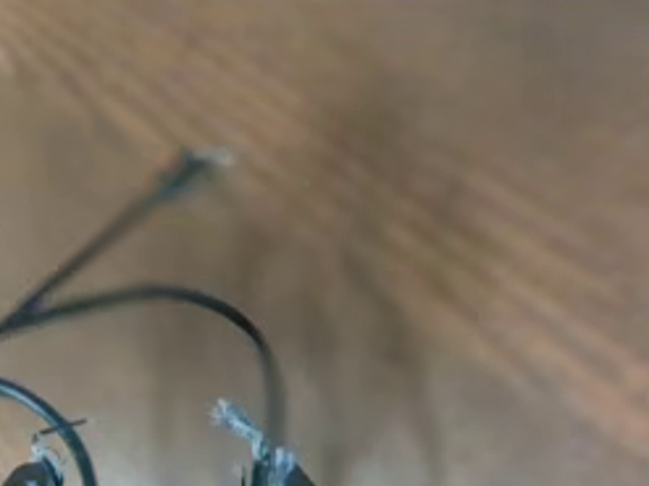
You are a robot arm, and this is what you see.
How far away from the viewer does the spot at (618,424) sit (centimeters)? 36.1 centimeters.
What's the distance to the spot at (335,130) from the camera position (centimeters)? It's about 43.3 centimeters away.
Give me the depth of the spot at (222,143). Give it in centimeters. Maybe 44.8 centimeters.
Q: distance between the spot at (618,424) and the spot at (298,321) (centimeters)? I'd say 13.6 centimeters.
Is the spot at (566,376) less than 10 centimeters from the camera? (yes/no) no
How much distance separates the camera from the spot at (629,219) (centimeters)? Approximately 38.4 centimeters.
